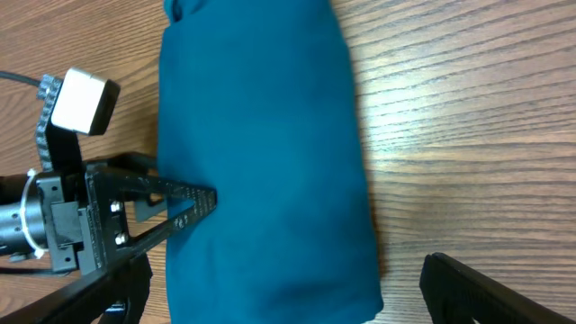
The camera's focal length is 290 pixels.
The arm's lateral step to align the jaws with the plain mid-blue garment located at (273,265) is 1 cm to the left.
Ignoring sideways offset, the plain mid-blue garment located at (273,265) is ahead of the fingertips along the gripper's axis by 9 cm.
